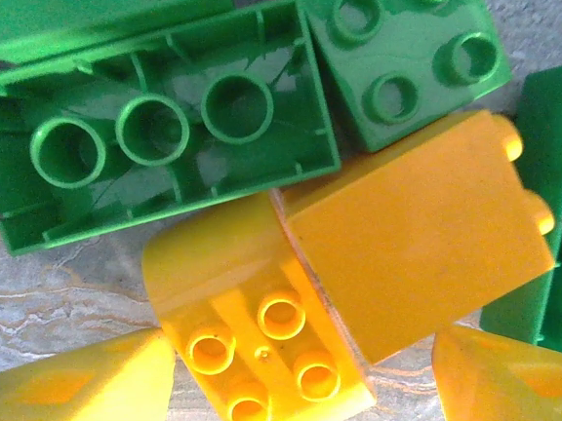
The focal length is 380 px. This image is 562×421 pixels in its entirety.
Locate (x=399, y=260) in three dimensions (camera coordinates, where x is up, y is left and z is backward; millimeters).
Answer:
(-9, -20, -65)

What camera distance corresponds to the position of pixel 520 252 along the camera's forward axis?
6.6 cm

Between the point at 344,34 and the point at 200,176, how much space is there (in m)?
0.04

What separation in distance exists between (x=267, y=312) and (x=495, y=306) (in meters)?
0.06

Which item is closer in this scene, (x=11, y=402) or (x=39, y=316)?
(x=11, y=402)

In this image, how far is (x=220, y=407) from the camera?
8.3 cm

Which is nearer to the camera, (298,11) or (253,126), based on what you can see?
(298,11)

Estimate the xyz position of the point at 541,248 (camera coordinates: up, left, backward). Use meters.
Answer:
(-0.007, -0.046, -0.066)

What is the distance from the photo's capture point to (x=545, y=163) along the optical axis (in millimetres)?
78

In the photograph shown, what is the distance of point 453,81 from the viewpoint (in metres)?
0.07

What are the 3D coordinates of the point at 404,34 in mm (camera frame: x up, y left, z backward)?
(32, -23, -68)

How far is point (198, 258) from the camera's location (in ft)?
0.27

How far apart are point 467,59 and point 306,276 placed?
52 millimetres

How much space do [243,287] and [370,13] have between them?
57mm

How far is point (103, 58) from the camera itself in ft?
0.22

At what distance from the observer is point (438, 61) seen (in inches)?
2.73

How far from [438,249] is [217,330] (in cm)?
4.5

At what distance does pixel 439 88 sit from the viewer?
70mm

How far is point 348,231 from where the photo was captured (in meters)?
0.06

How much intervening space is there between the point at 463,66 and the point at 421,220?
3.2 centimetres
